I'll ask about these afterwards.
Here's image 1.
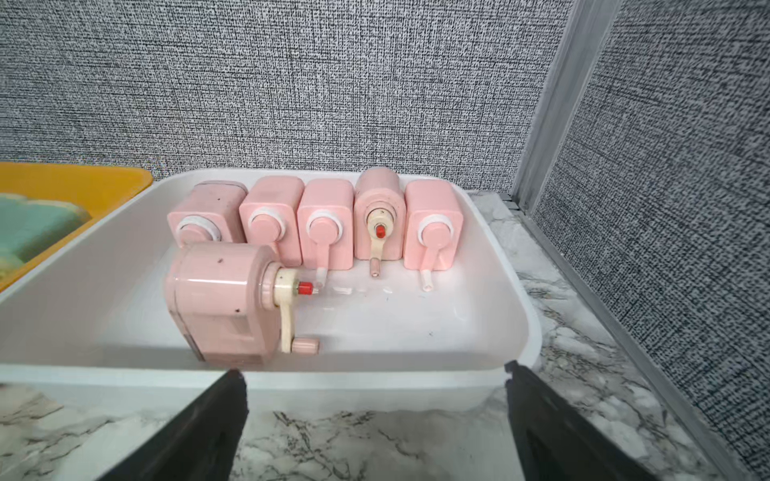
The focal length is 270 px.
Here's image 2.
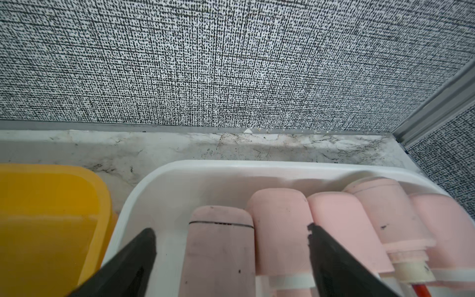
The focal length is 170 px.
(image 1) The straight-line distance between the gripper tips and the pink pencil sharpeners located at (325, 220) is 7.0 inches.
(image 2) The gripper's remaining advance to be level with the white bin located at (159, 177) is 2.5 inches.
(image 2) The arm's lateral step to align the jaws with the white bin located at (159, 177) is 2.7 inches to the left.
